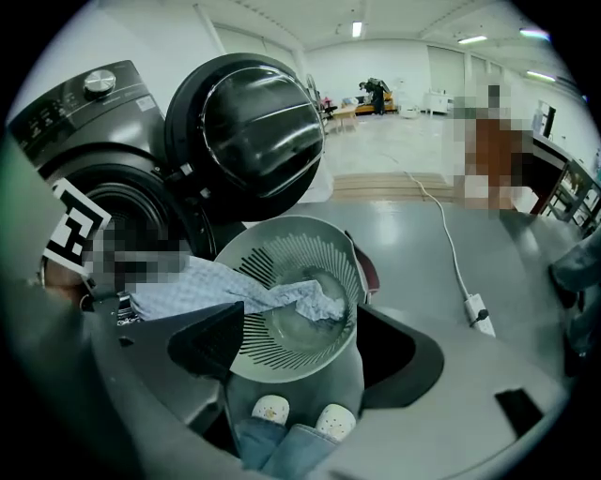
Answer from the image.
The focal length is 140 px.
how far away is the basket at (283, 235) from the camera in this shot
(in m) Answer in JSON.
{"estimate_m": 0.389}
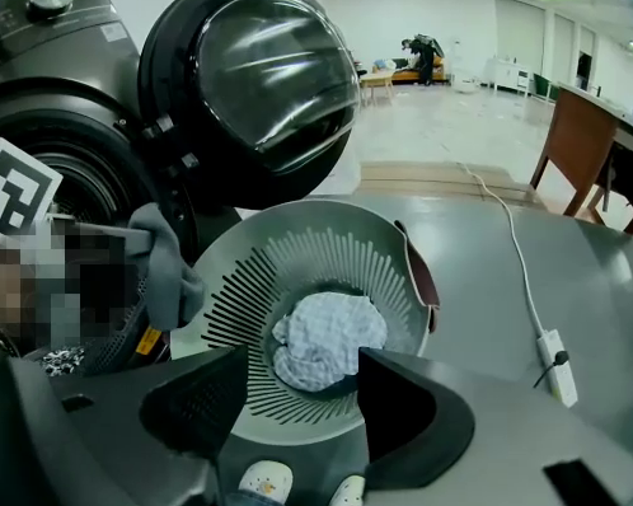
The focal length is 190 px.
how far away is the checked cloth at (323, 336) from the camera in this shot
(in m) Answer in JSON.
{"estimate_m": 0.389}
